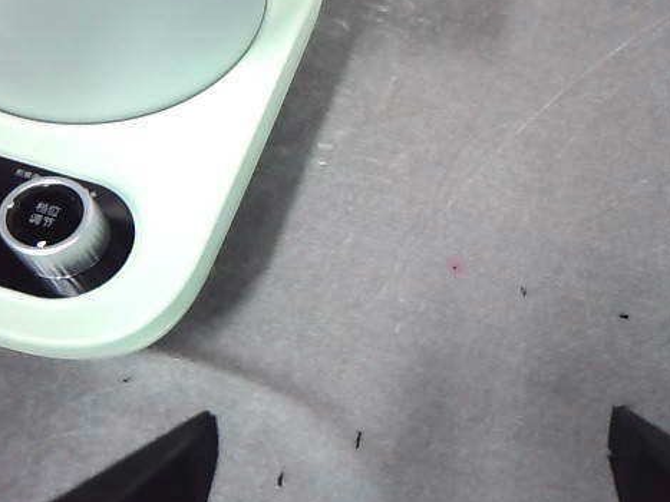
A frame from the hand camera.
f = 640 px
For the small steamer at [98, 27], give the up-or-down offset from the gripper's boresight in the wrist image. Give it in cm. -> 7.1 cm up
how far do I still have to push forward to be even with the chrome dial at [52, 228]
Give it in cm. -> 11.9 cm
Tool tip moves 20 cm along its heading. Still short of the small steamer at [98, 27] afterwards? -> no
